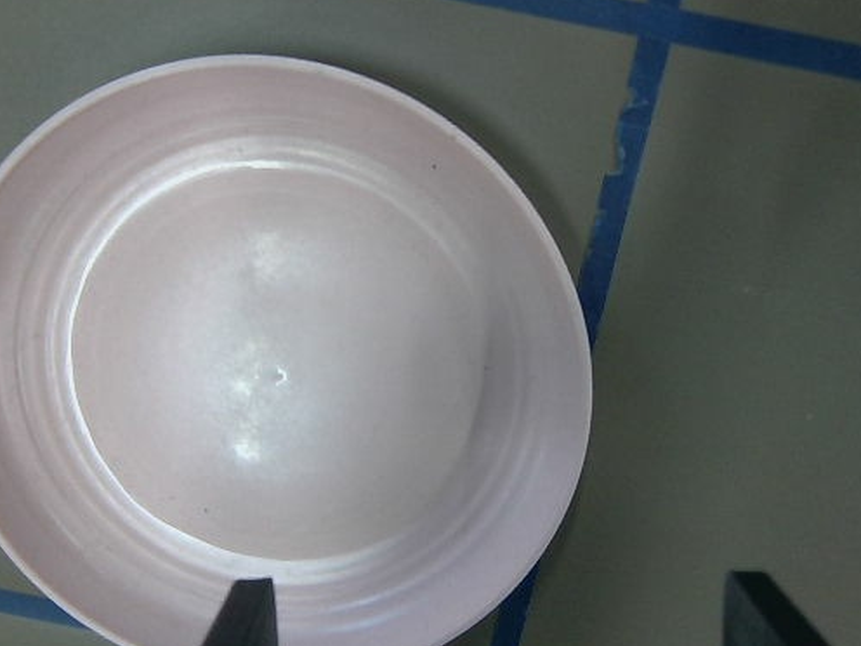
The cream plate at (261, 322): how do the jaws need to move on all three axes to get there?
Left: 70 millimetres, up: 42 millimetres, forward: 109 millimetres
